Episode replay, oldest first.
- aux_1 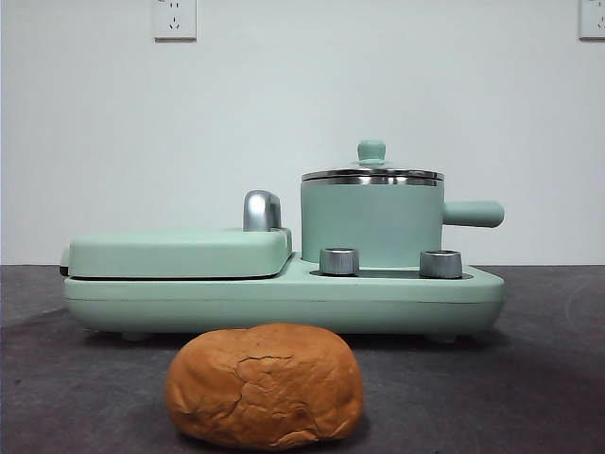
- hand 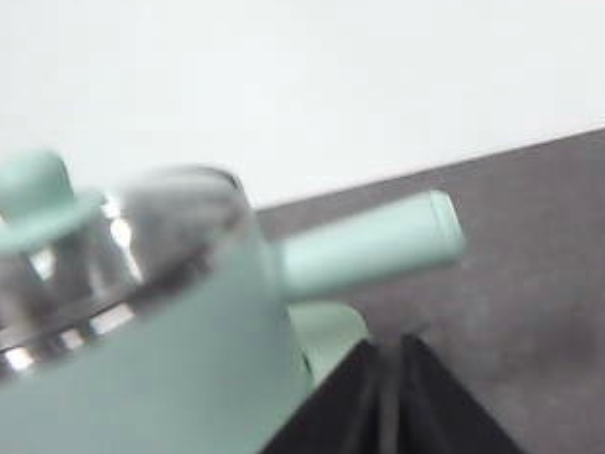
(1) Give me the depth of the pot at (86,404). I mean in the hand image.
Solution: 31.7 cm.
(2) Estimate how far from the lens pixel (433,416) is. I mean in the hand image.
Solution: 9.7 cm.
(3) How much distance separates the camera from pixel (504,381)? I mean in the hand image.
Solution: 44.8 cm.
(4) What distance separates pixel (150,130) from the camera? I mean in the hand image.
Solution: 82.5 cm.
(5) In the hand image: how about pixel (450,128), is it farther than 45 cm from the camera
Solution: Yes.
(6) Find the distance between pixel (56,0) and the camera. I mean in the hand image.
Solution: 79.0 cm.
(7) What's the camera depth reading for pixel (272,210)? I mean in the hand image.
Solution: 81.3 cm.
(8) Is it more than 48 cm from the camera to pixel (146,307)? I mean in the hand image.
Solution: No.
